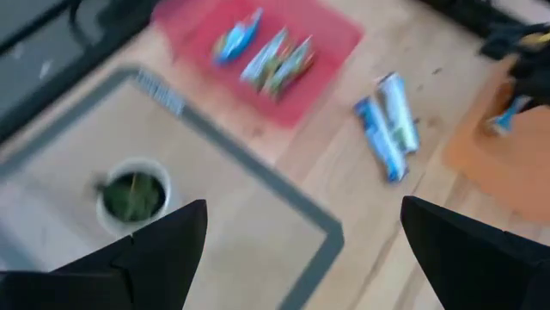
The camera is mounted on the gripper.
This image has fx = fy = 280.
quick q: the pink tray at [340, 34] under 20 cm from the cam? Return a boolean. false
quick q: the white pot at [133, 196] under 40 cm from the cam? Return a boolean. true
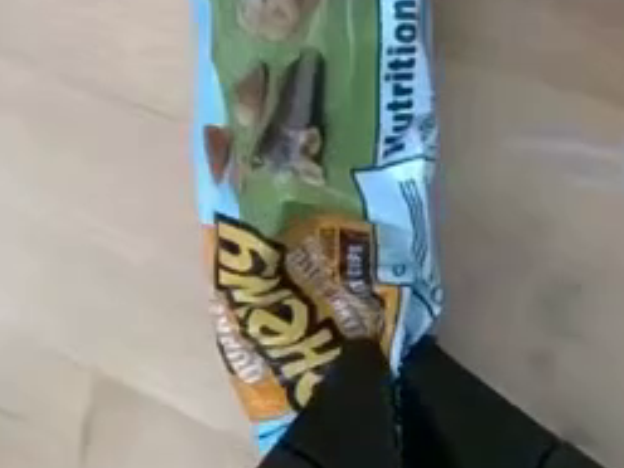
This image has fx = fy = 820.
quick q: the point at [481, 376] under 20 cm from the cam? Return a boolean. true
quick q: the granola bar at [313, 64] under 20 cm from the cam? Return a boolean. true
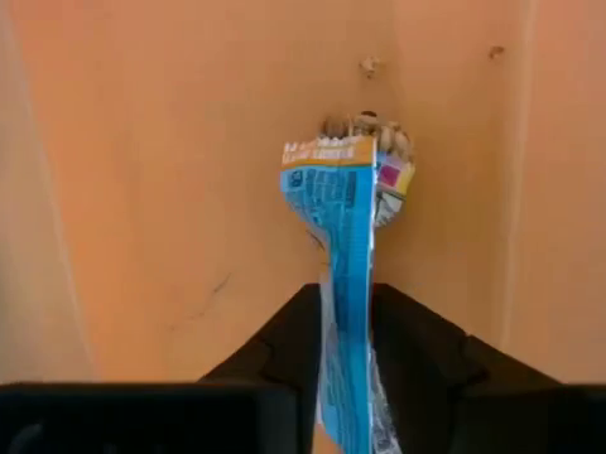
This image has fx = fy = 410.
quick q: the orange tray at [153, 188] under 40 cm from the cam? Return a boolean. true
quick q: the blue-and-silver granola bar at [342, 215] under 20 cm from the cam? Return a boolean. true
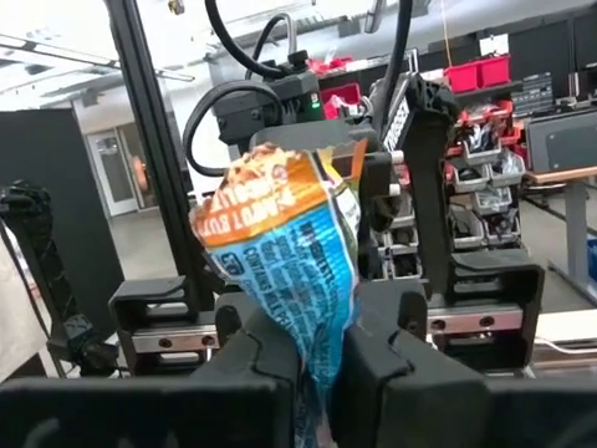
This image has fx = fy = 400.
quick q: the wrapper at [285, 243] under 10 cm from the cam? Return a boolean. true
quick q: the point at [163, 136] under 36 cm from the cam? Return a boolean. false
